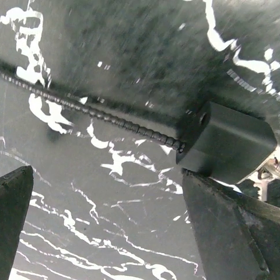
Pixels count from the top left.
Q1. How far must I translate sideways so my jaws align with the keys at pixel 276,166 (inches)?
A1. Right by 3.6 inches.

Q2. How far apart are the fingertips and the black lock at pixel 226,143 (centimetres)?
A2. 6.8 centimetres.

